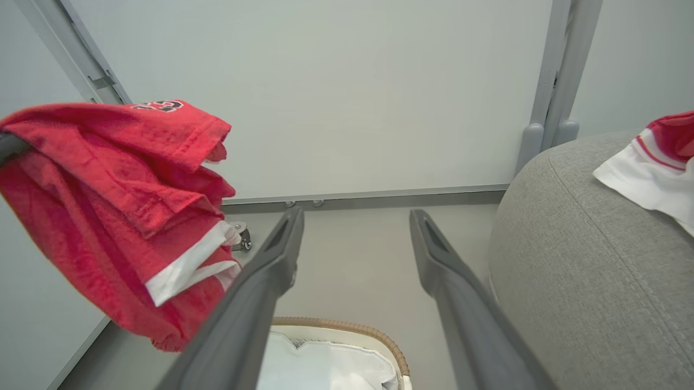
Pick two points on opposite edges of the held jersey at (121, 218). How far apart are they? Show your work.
Real span ≈ 15.4 cm
Edges: (117, 105), (125, 329)
Span in the image = √((125 − 117)² + (329 − 105)²) = 224 px
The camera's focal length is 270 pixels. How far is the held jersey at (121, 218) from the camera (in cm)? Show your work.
Distance = focal length × real span ÷ span in the image = 270 × 15.4 ÷ 224 = 18.6 cm
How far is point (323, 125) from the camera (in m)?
0.65
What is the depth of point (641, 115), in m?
0.51
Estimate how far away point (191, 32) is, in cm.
55.6
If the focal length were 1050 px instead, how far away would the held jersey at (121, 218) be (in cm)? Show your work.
Distance = focal length × real span ÷ span in the image = 1050 × 15.4 ÷ 224 = 72.2 cm
